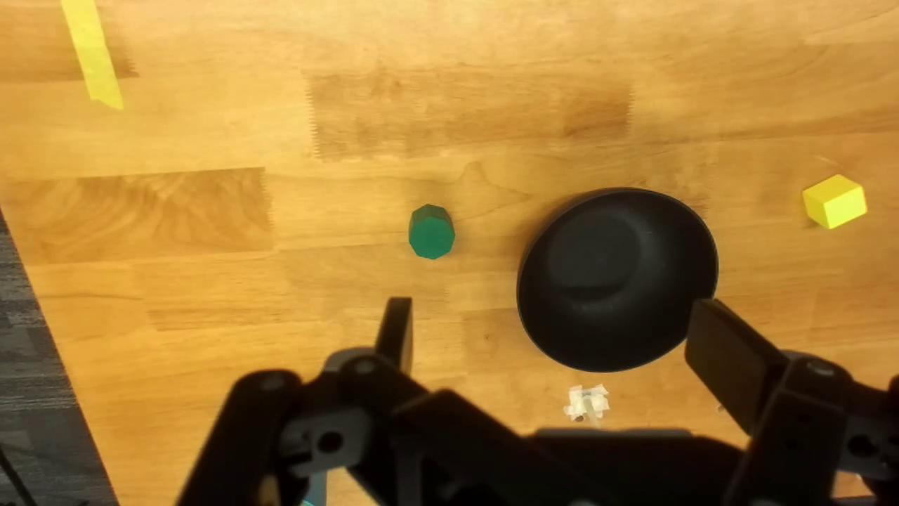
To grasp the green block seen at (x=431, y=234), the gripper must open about 4 cm.
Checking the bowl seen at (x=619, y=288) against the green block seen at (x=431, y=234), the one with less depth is the green block.
